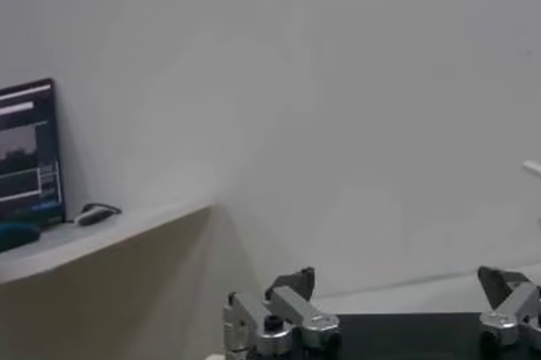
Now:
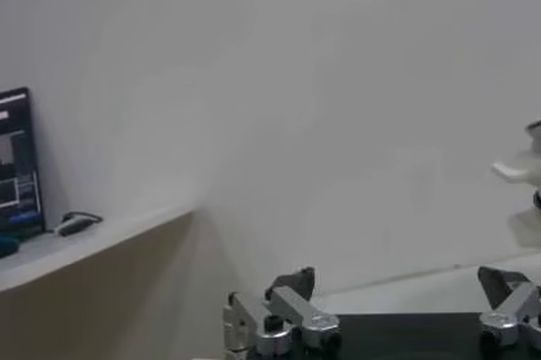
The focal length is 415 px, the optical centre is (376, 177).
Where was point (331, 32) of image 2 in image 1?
[354, 27]
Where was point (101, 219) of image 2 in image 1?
[120, 211]
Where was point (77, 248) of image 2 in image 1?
[96, 238]
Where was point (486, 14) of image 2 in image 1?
[513, 12]
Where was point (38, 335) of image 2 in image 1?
[55, 325]
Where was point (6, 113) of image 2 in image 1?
[32, 104]
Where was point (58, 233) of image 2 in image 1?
[78, 223]
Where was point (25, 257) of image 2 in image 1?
[46, 245]
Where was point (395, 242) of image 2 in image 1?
[414, 243]
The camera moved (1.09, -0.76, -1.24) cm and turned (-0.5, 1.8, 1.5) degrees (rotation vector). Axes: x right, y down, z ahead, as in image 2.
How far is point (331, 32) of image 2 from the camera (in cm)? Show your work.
Same point in image 1: (354, 27)
Lens distortion: small
Without the rotation = (354, 27) rotated by (0.5, -1.8, -1.5) degrees = (337, 23)
Shift in y = 23 - 32 = -9 px, too small to triangulate
Estimated depth ≈ 64.3 cm
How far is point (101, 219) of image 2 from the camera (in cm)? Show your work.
Same point in image 1: (120, 211)
Lens distortion: small
Without the rotation = (120, 211) rotated by (0.5, -1.8, -1.5) degrees = (103, 215)
Shift in y = 215 - 219 = -4 px, too small to triangulate
Estimated depth ≈ 67.8 cm
